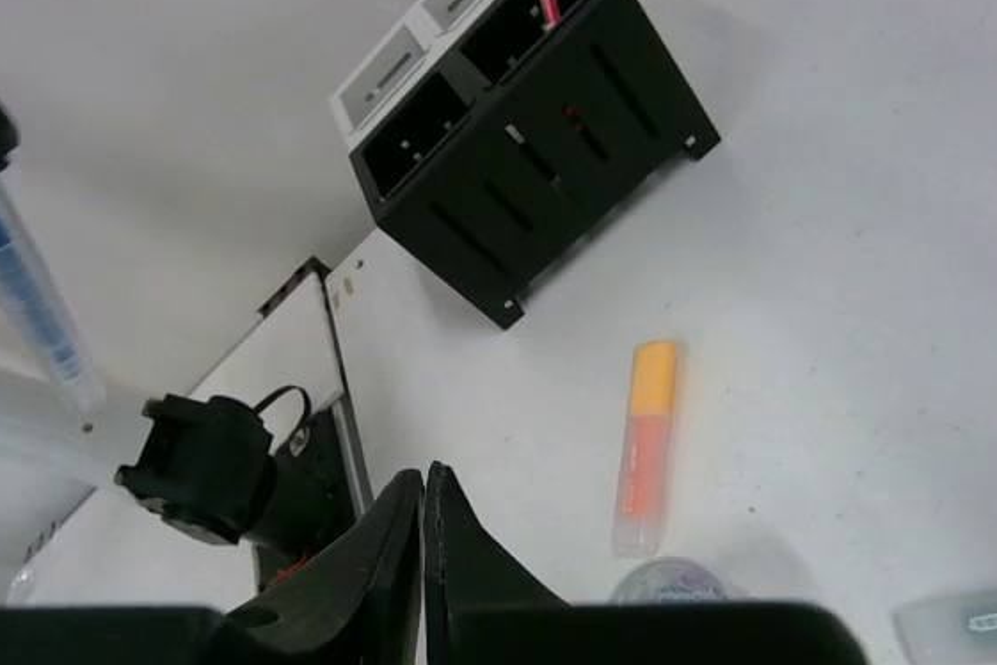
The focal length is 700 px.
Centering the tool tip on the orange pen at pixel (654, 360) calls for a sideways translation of 116 mm right.
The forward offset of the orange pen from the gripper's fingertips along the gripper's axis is 175 mm.
